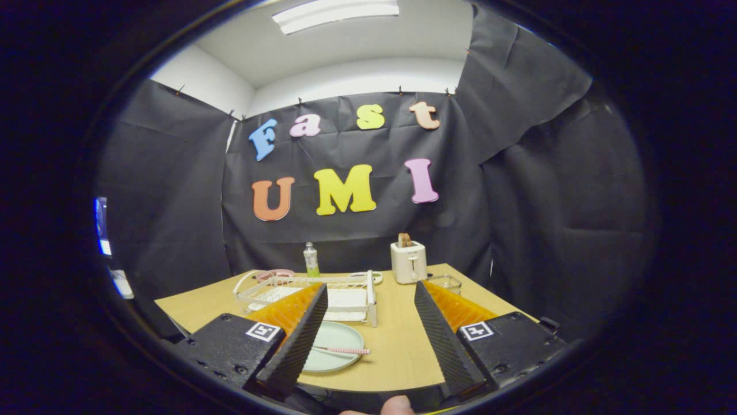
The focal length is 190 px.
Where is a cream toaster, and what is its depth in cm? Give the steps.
Location: (408, 261)
Endpoints: (391, 263), (425, 261)
Size in the image = sqrt((425 - 391)^2 + (263 - 261)^2) = 34 px
Real size ≈ 13.2 cm
Depth = focal length * real size / size in the image = 190 * 13.2 / 34 = 73.8 cm
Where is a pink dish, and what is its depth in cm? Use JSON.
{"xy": [278, 272], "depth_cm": 82.3}
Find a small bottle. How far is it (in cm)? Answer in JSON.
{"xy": [311, 260], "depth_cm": 75.0}
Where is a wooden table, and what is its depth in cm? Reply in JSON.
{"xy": [397, 339], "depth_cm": 28.6}
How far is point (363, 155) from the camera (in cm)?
106.1
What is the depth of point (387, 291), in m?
0.602
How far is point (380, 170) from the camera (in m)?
1.052
